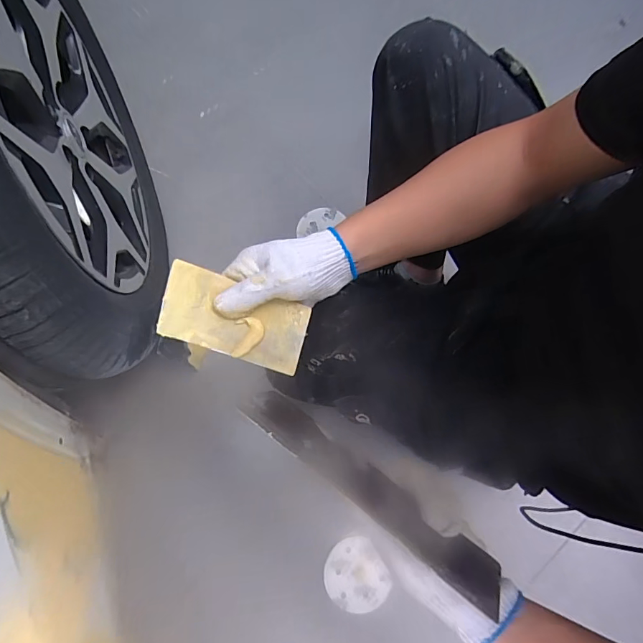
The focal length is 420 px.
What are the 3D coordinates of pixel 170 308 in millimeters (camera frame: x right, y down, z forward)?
(-136, -11, 377)

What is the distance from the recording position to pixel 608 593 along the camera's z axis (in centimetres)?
73.5

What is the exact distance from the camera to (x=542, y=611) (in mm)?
344

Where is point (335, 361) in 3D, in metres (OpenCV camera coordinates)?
(0.020, 0.056, 0.587)

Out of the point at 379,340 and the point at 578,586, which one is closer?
the point at 379,340

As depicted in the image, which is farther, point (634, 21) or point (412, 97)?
point (634, 21)

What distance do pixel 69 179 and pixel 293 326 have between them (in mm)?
401

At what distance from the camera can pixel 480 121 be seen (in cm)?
49.7

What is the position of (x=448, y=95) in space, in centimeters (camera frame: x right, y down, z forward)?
(15.0, -26.6, 49.5)

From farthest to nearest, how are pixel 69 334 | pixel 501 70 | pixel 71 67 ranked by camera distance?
pixel 71 67 → pixel 501 70 → pixel 69 334

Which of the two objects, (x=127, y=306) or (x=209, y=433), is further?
(x=209, y=433)

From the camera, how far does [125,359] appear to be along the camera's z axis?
0.58m

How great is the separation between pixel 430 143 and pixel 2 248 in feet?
1.57

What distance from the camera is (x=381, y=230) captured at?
0.42 m

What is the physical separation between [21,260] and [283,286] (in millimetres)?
241

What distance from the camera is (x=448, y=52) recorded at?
0.48 meters

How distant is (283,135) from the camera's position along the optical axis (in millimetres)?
1174

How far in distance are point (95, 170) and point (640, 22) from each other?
1.41m

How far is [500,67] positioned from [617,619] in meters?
0.89

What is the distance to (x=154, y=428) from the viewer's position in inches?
27.59

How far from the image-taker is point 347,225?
1.379ft

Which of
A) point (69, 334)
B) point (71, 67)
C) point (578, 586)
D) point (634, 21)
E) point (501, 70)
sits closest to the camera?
point (69, 334)

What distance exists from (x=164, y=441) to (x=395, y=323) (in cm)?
44.6
